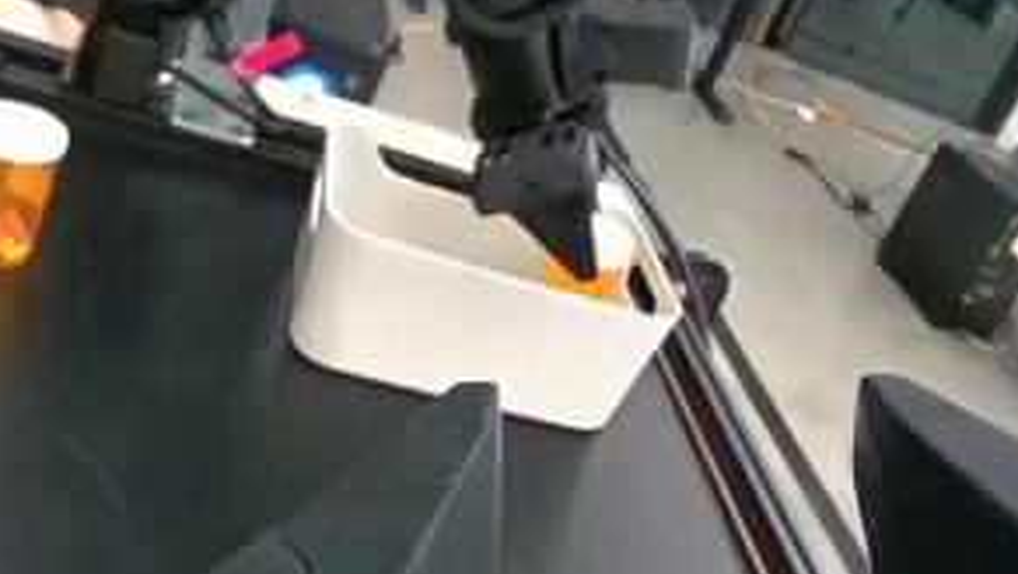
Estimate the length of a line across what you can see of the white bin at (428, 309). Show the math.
True size ≈ 18.3 cm
Edge pixels: (306, 226), (619, 397)
Size in the image = √((619 - 306)² + (397 - 226)²) = 357 px
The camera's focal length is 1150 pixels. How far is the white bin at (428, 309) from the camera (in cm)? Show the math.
Depth = focal length · true size / size in the image = 1150 · 18.3 / 357 = 58.9 cm
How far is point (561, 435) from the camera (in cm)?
61.0
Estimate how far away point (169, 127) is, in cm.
69.1
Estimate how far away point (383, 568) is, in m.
0.07
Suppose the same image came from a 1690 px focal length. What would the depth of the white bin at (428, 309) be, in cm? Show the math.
Depth = focal length · true size / size in the image = 1690 · 18.3 / 357 = 86.6 cm
